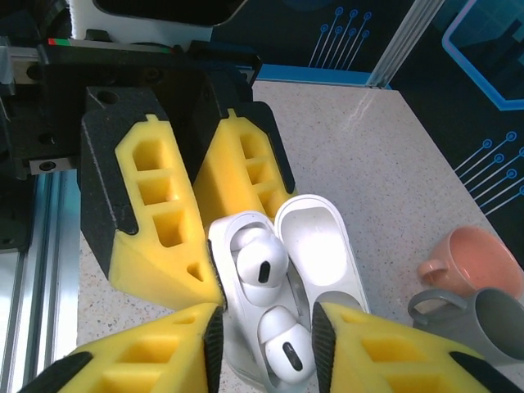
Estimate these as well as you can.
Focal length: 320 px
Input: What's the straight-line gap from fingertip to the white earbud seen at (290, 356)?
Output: 1.2 cm.
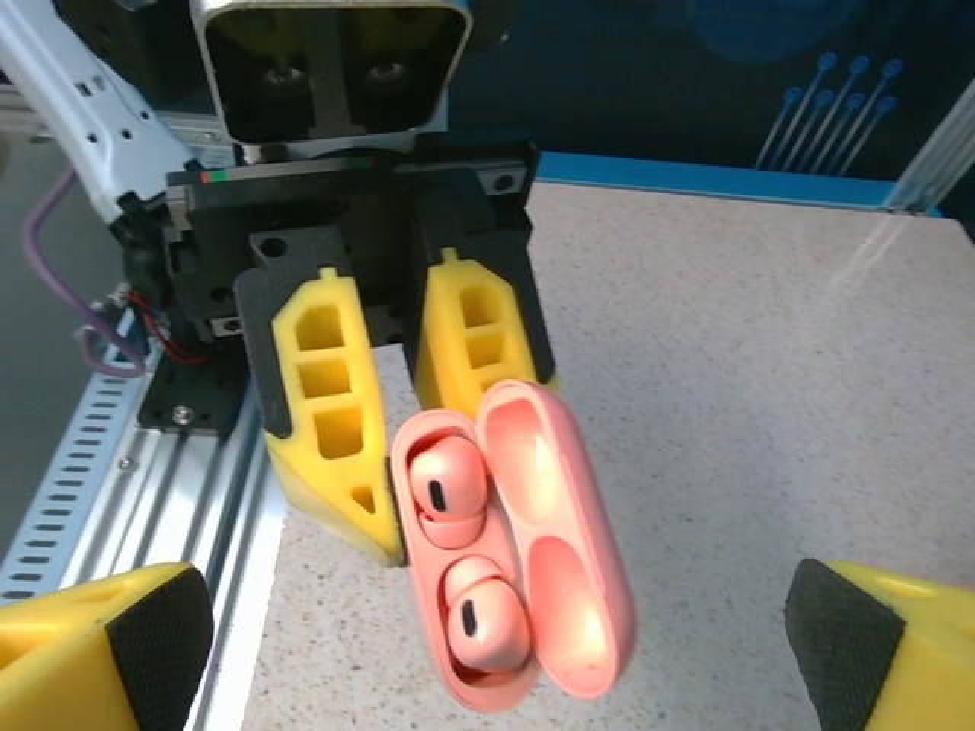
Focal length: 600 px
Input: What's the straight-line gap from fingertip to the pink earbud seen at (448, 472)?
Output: 2.8 cm.
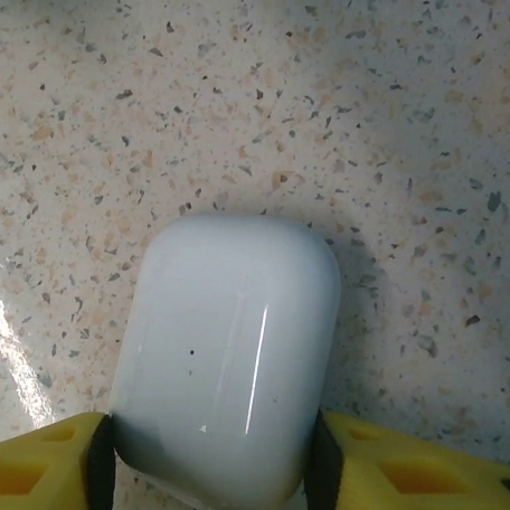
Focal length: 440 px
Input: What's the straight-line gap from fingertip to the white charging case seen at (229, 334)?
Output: 2.4 cm.
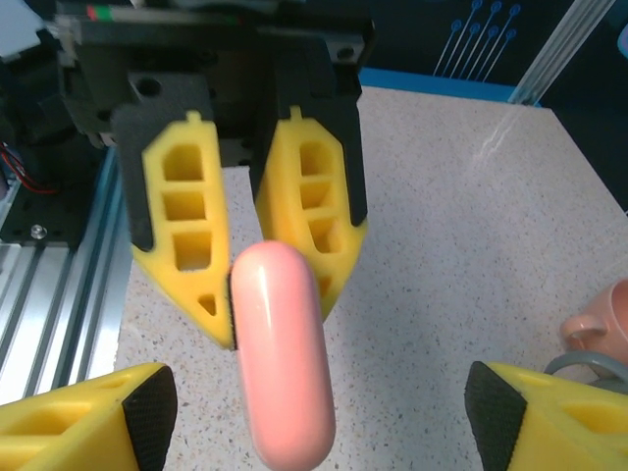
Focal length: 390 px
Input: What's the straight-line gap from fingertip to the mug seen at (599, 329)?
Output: 39.2 cm.
